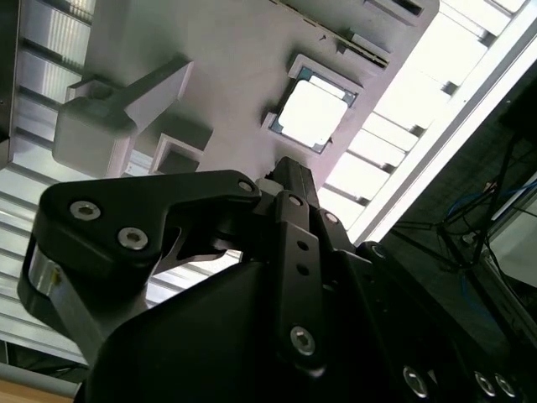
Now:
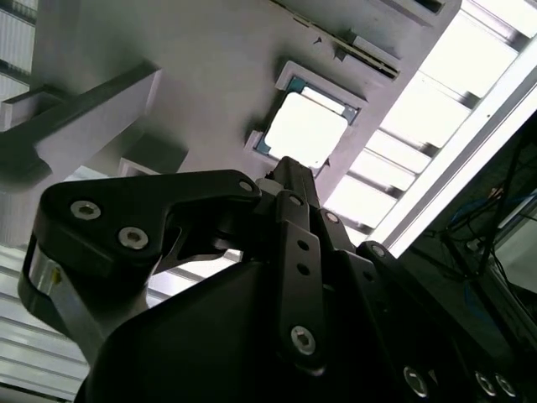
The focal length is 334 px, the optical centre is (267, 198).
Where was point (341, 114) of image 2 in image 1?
[342, 98]
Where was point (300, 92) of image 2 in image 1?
[308, 80]
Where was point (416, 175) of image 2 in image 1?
[406, 153]
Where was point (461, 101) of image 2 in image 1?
[443, 89]
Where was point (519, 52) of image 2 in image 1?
[488, 47]
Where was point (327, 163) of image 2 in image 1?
[330, 140]
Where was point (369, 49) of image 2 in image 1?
[364, 44]
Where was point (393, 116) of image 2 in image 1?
[385, 101]
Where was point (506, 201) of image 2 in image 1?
[499, 194]
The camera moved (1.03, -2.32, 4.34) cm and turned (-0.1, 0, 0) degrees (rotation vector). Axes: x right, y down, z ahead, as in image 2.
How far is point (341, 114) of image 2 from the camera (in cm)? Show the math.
In image 1: (342, 98)
Lens distortion: small
Without the rotation = (342, 98) rotated by (0.1, 0, 0) degrees = (342, 97)
Shift in y = 97 − 114 = -17 px
Pixels from centre = 97 − 198 = -101 px
Depth = (focal length × move down − pixels from centre × move ahead) ÷ shift = (334 × (-2.32) − (-101) × 4.34) ÷ (-17) = (-774.88 − (-438.34)) ÷ (-17) = -336.54 ÷ (-17) = 19.8 cm
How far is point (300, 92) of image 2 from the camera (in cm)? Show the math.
In image 1: (308, 80)
Lens distortion: small
Without the rotation = (308, 80) rotated by (0.1, 0, 0) degrees = (308, 79)
Shift in y = 79 − 92 = -13 px
Pixels from centre = 79 − 198 = -119 px
Depth = (focal length × move down − pixels from centre × move ahead) ÷ shift = (334 × (-2.32) − (-119) × 4.34) ÷ (-13) = (-774.88 − (-516.46)) ÷ (-13) = -258.42 ÷ (-13) = 19.9 cm
